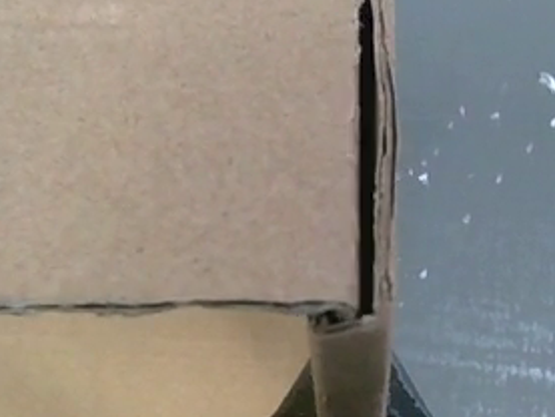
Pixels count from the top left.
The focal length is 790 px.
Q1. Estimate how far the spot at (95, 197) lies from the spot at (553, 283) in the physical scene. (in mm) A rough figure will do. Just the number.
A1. 185

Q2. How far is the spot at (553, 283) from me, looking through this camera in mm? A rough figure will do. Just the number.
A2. 226

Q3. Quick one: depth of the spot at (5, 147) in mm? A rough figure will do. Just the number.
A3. 74

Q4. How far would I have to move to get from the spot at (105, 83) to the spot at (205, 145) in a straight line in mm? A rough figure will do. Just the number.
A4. 11

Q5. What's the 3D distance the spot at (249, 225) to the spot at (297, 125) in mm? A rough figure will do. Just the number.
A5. 10

